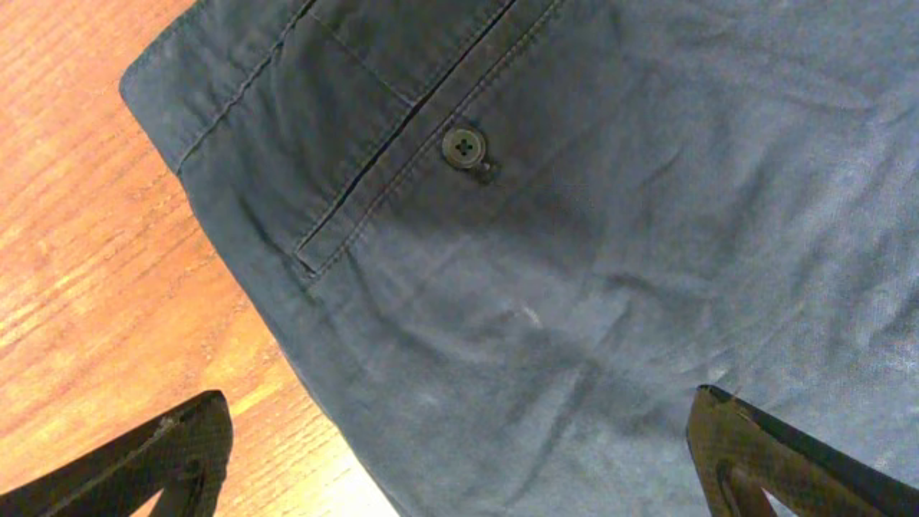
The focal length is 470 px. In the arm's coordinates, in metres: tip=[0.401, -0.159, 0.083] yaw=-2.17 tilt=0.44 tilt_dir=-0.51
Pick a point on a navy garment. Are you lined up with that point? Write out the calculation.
Navy garment: at (506, 310)
Spot straight below the gripper: (464, 356)
Offset right in the picture ≈ 0.015 m
Offset up in the picture ≈ 0.016 m
Picture right, in the arm's axes = (cos(yaw), sin(yaw)) = (cos(-2.17), sin(-2.17)) = (-0.564, -0.826)
Picture up, in the arm's axes = (-sin(yaw), cos(yaw)) = (0.826, -0.564)
Move = offset right × picture right + offset up × picture up = 0.015 × (-0.564, -0.826) + 0.016 × (0.826, -0.564) = (0.005, -0.021) m
New position = tip + move = (0.401, -0.159) + (0.005, -0.021) = (0.406, -0.180) m
Length of the move = √(0.005² + (-0.021)²) = 0.022 m
Lined up (within 0.02 m)? 0.022 ≥ 0.02, so no
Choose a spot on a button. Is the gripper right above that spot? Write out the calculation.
Button: at (464, 141)
Spot straight below the gripper: (464, 356)
Offset right in the picture ≈ 0.000 m
Offset up in the picture ≈ 0.076 m
Picture right, in the arm's axes = (cos(yaw), sin(yaw)) = (cos(-2.17), sin(-2.17)) = (-0.564, -0.826)
Picture up, in the arm's axes = (-sin(yaw), cos(yaw)) = (0.826, -0.564)
Move = offset right × picture right + offset up × picture up = 0.000 × (-0.564, -0.826) + 0.076 × (0.826, -0.564) = (0.063, -0.043) m
New position = tip + move = (0.401, -0.159) + (0.063, -0.043) = (0.464, -0.202) m
Length of the move = √(0.063² + (-0.043)²) = 0.076 m
Lined up (within 0.02 m)? 0.076 ≥ 0.02, so no
